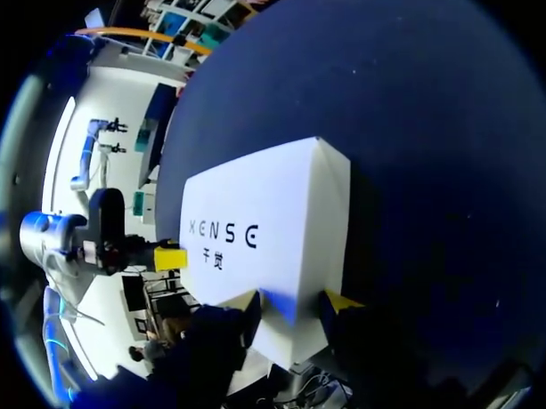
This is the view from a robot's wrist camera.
Give the depth of the spot at (146, 200) relative to the camera.
Approximately 88.8 in.
How far is the spot at (326, 212) from where the picture was taken?
It's about 4.0 in away.
How much greater is the camera distance to the spot at (170, 308) than to the spot at (343, 167)?
Approximately 73.5 in.
